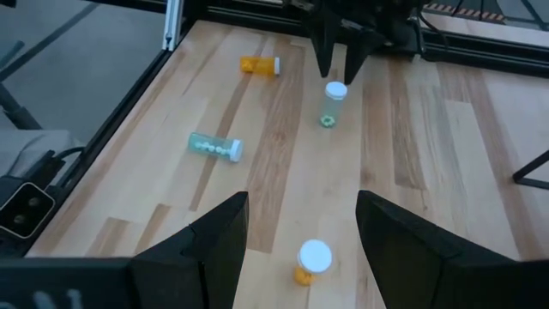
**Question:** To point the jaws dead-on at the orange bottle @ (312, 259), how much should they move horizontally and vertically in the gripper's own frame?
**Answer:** right 1.7 centimetres; down 9.9 centimetres

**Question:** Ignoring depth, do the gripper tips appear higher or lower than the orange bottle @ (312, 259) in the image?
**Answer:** higher

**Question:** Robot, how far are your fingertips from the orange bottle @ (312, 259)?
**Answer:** 12.9 centimetres

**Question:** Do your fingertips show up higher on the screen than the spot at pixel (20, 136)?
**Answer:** no

